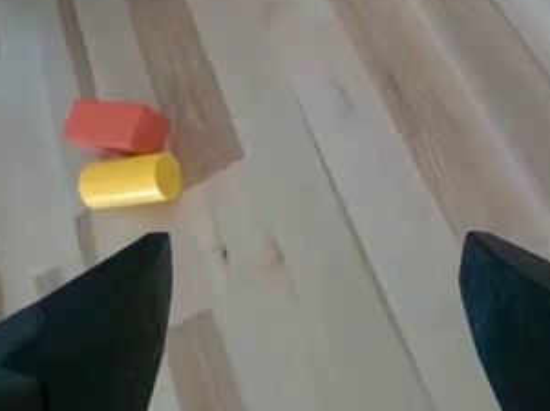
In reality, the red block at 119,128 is 0.03 meters wide.
